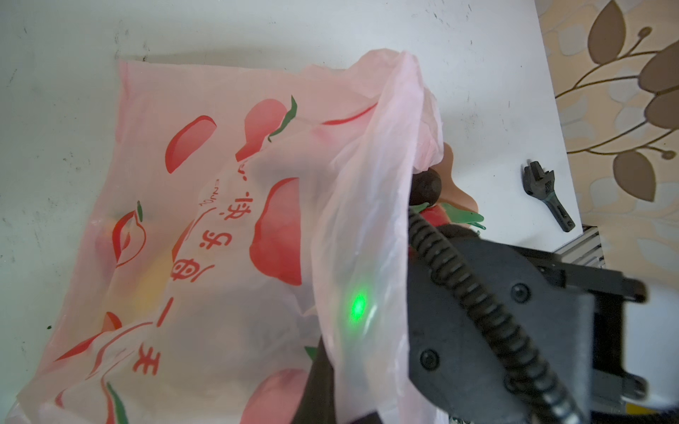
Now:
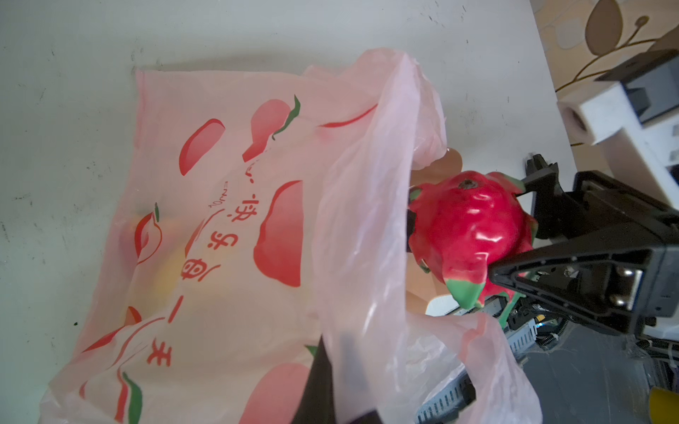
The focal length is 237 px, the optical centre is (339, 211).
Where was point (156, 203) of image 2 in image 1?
[138, 201]
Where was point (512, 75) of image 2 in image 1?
[514, 80]
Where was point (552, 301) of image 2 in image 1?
moved
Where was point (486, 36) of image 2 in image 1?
[490, 38]
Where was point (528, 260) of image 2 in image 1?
moved
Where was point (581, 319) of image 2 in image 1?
moved
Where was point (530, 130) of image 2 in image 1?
[529, 136]
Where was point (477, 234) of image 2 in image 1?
moved
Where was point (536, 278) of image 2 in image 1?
moved
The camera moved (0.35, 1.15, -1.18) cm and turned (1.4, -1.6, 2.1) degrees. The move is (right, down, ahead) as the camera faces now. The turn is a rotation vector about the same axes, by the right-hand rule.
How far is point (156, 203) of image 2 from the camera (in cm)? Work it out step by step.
Match in image 1: (138, 201)
Lens distortion: small
Corrected for the turn = (138, 201) rotated by (-1.4, 1.6, -2.1) degrees = (149, 214)
Parallax in y = 214 - 203 = 11 px
Pixels from centre = 214 - 211 = 3 px
Depth = (focal length · move down - pixels from centre · move ahead) / parallax = (237 · 1.15 - 3 · (-1.18)) / 11 = (272.55 - (-3.54)) / 11 = 276.09 / 11 = 25.1 cm
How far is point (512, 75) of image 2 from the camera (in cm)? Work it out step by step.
Match in image 1: (514, 80)
Lens distortion: small, but non-square pixels can throw off triangulation
Depth ≈ 51.5 cm
